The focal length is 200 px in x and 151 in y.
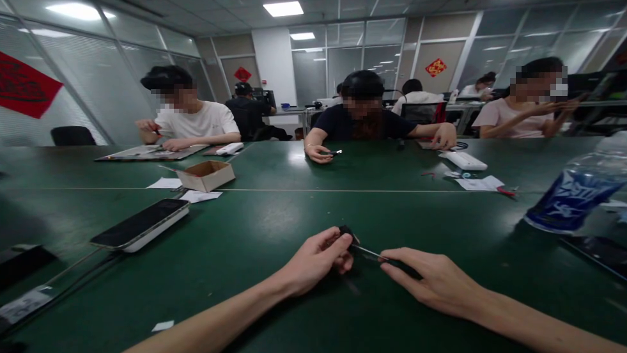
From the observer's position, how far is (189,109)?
1.105m

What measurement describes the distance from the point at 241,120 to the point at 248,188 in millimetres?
1982

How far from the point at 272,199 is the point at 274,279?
0.316m

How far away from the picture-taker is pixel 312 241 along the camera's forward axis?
11.39 inches

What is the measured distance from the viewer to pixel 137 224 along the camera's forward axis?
394 millimetres

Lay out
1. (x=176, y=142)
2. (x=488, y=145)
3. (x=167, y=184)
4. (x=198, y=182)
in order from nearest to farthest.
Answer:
(x=198, y=182), (x=167, y=184), (x=176, y=142), (x=488, y=145)

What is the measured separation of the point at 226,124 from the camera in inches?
46.97

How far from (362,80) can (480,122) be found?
0.985 m

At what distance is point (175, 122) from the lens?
1232 millimetres

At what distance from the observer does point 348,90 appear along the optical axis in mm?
859

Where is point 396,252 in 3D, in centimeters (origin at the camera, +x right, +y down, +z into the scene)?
(11.1, 13.6, 26.6)

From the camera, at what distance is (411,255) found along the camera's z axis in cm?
25.2

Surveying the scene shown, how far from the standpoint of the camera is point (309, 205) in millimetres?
498

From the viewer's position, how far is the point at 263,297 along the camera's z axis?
0.227 metres

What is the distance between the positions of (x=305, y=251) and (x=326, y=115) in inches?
38.51

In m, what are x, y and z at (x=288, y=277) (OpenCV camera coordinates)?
(-0.030, 0.165, 0.243)

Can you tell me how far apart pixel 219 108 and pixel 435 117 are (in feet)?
7.024

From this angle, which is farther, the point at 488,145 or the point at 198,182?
the point at 488,145

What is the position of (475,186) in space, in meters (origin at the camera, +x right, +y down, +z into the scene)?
(0.454, 0.038, 0.557)

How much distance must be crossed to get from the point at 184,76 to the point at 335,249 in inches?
52.34

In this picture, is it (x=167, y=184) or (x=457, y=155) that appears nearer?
(x=167, y=184)

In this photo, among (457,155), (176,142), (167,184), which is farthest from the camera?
(176,142)

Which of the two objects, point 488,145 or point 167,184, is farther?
point 488,145
